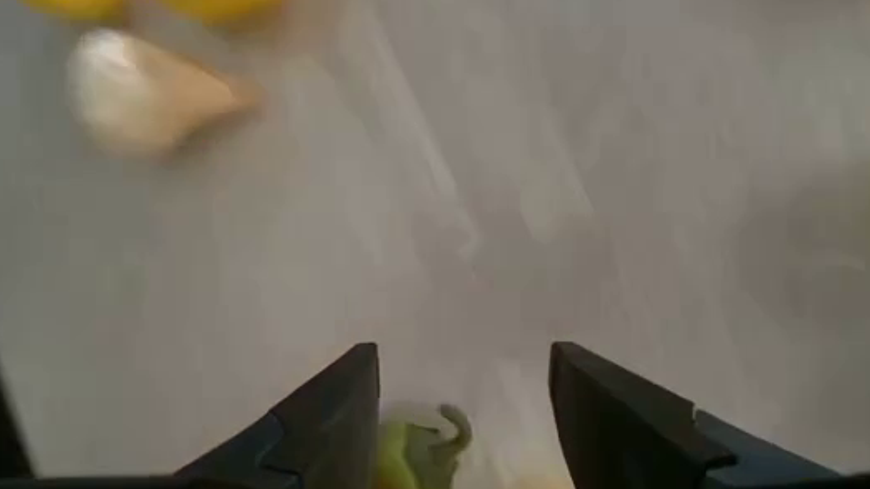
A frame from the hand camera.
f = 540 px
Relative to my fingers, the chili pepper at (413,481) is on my left.
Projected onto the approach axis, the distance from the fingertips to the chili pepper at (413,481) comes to 6 centimeters.
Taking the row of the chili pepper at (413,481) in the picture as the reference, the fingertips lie above it.
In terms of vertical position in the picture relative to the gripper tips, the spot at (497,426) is further down.
